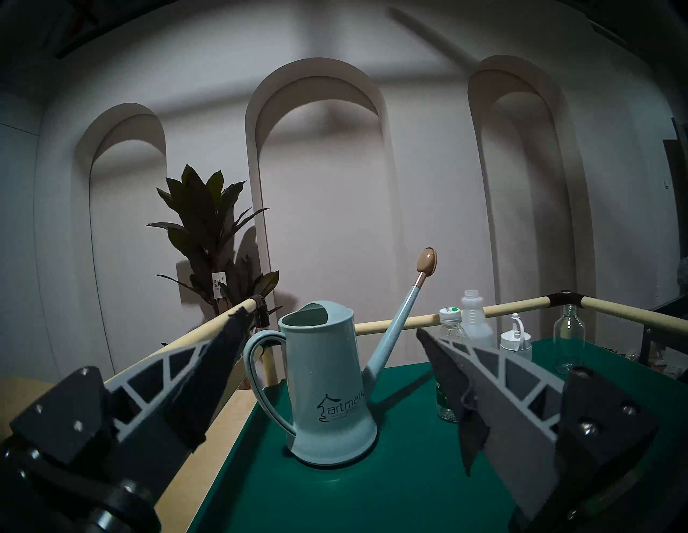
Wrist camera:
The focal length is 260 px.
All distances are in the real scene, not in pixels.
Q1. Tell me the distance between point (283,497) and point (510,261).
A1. around 182.9 centimeters

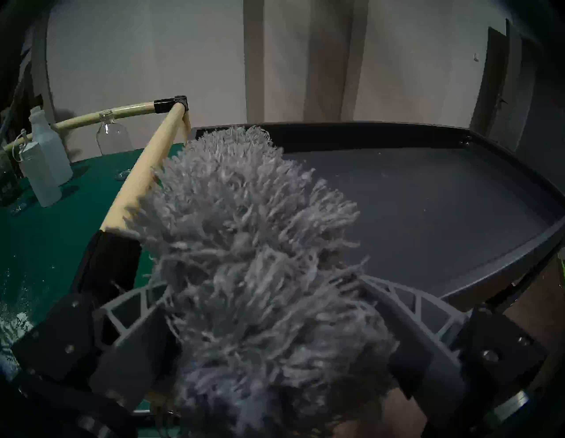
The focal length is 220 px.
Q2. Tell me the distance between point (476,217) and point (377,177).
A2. around 16.4 centimeters

